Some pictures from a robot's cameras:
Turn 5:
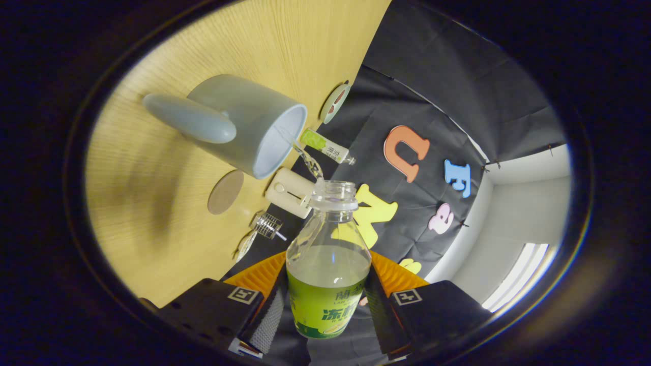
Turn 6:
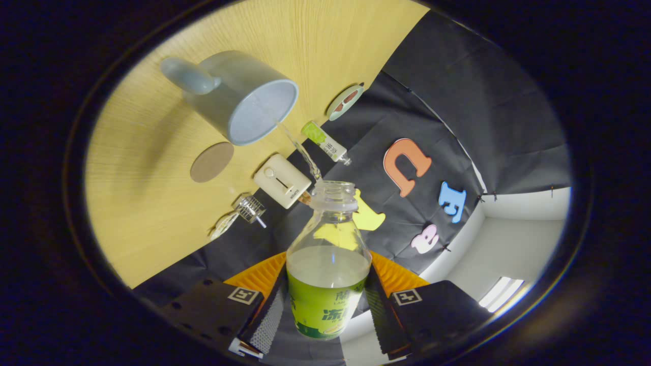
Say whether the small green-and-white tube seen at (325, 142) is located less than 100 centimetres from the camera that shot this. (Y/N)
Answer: Y.
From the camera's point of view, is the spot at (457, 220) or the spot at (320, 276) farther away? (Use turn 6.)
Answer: The spot at (457, 220).
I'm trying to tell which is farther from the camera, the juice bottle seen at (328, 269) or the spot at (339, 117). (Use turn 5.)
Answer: The spot at (339, 117).
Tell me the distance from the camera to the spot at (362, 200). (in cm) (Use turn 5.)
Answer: 85.8 centimetres.
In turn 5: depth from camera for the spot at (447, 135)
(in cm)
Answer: 83.6 centimetres.
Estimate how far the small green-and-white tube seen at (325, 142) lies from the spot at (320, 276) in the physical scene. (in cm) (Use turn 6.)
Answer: 50.1 centimetres.
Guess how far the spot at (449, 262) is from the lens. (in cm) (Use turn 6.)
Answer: 99.8 centimetres.
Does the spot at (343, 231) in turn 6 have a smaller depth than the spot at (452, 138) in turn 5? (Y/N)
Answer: Y.
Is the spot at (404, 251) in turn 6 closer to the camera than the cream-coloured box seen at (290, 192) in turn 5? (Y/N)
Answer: N.
